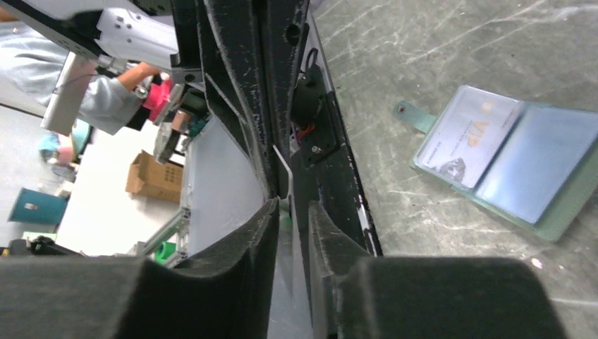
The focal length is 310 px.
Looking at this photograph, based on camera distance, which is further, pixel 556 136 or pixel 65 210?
pixel 65 210

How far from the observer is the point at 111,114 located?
139.0 centimetres

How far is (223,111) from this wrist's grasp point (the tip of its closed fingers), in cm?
7.7

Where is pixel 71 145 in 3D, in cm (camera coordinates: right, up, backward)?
(-197.8, 18.9, -257.1)

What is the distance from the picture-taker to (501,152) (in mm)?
278

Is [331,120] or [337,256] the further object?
[331,120]

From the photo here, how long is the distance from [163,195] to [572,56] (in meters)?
2.66

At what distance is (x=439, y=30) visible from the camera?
389mm

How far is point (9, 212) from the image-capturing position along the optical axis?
217.7 centimetres

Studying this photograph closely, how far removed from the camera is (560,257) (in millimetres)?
234

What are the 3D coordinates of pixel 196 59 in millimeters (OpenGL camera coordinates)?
(-66, 66, -187)

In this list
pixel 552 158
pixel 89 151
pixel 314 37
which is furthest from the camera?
pixel 89 151

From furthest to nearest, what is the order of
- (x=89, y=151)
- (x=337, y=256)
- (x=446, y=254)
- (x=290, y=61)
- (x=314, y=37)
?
(x=89, y=151) → (x=314, y=37) → (x=446, y=254) → (x=290, y=61) → (x=337, y=256)

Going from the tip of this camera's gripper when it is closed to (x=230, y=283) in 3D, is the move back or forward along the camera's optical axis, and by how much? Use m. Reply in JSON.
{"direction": "back", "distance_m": 0.089}

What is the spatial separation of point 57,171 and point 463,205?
312.5cm

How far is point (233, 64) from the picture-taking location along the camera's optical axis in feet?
0.45

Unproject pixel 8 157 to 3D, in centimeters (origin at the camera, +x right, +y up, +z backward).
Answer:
(-232.7, 8.6, -237.8)

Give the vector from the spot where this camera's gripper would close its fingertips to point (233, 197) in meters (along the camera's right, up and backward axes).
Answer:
(-0.148, -0.044, -0.509)

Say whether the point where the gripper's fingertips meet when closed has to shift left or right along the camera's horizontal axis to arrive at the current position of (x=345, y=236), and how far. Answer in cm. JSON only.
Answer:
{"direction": "right", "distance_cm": 1.9}

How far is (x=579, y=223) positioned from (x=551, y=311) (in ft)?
0.91

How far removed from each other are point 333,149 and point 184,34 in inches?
12.31

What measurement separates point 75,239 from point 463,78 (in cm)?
263.4

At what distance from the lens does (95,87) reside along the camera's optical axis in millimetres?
1327

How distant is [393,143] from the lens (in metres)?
0.39

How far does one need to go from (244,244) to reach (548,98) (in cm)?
31.4

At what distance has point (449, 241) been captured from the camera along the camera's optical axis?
0.983ft
